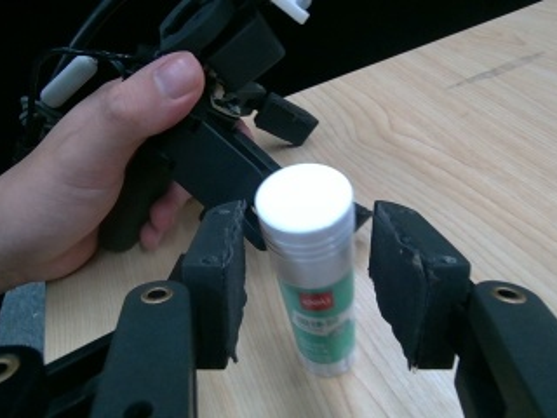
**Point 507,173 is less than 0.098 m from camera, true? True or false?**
False

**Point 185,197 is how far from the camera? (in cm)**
Looks like 21.6 cm.

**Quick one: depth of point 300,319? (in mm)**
Its depth is about 108 mm.

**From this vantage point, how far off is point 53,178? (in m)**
It's about 0.159 m away.

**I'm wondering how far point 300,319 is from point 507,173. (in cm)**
About 17.8 cm, straight-line.

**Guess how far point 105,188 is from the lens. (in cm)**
Its depth is about 16.6 cm.

